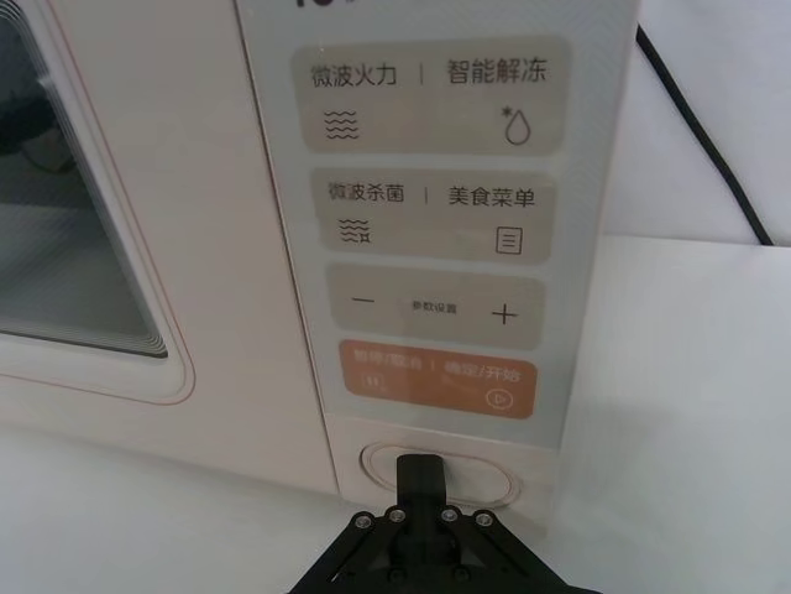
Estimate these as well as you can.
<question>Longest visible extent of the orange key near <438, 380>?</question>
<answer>5.8 cm</answer>
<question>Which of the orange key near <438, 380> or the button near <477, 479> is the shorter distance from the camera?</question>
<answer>The orange key</answer>
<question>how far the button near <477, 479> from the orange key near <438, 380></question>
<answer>4.8 cm</answer>
